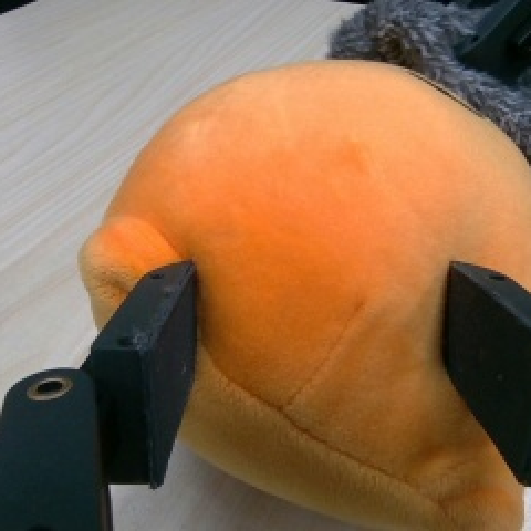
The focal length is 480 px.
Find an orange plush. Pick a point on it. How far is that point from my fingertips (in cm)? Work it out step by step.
Where the fingertips would meet: at (319, 297), depth ≈ 11.4 cm
Orange plush: at (330, 275), depth ≈ 8.7 cm
Forward = object depth - fingertip depth = 8.7 - 11.4 = -2.7 cm
Right of the fingertips ≈ 0.0 cm
Down from the fingertips ≈ -0.6 cm
Total distance = √(forward² + right² + down²) = √((-2.7)² + 0.0² + (-0.6)²) = 2.8 cm
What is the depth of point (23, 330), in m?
0.195
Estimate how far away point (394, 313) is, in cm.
8.8
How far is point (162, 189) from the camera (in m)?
0.094
